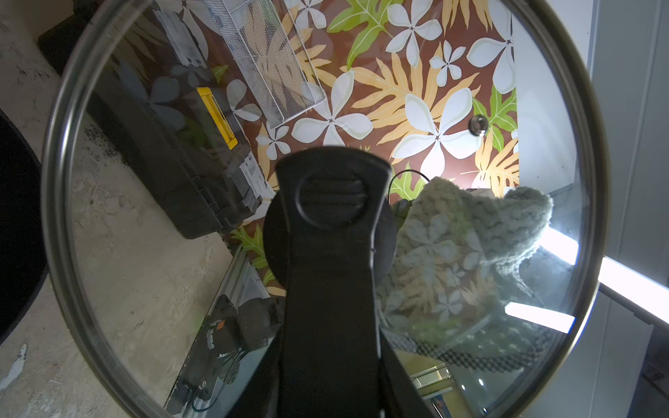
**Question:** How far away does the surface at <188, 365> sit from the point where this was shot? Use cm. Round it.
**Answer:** about 43 centimeters

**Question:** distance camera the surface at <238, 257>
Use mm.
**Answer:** about 731 millimeters

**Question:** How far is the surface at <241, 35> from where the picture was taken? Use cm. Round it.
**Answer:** about 57 centimeters

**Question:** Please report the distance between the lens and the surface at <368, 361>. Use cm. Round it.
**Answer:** about 7 centimeters

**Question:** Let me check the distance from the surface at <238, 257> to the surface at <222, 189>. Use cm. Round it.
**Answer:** about 31 centimeters

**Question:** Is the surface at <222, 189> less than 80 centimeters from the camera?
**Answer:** yes

